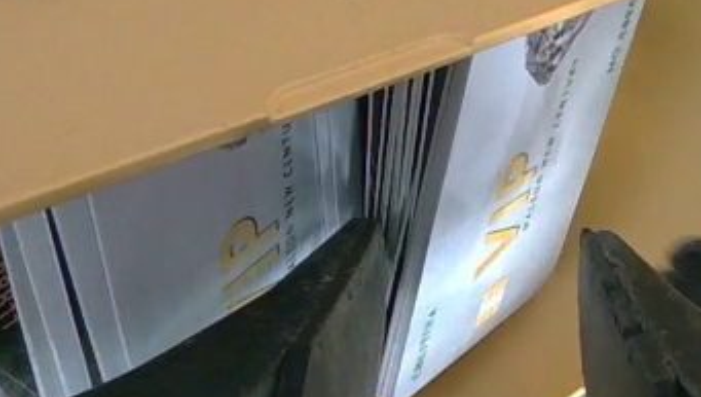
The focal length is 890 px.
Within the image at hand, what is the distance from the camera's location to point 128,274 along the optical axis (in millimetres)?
120

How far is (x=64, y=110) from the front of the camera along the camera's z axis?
82 mm

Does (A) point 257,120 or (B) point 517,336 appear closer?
(A) point 257,120

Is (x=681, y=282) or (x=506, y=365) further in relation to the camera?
(x=506, y=365)

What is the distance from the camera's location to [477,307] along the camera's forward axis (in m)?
0.166

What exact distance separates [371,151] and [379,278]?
0.064 ft

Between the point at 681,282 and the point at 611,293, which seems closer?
the point at 611,293

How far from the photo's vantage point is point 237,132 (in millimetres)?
81

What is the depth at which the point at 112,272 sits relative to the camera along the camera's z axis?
0.118m

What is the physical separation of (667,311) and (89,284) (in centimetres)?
7.0

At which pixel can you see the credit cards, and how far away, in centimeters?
[506, 182], 14.3 centimeters

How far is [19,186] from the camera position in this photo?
2.94 inches

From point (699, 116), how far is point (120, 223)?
0.358 ft

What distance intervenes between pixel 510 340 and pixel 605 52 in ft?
0.221

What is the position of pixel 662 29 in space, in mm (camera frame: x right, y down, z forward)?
(60, -32, 161)

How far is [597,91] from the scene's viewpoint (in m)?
0.146

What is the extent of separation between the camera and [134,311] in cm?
12.3

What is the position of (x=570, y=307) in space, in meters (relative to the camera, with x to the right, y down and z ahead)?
(0.047, 0.023, 0.184)
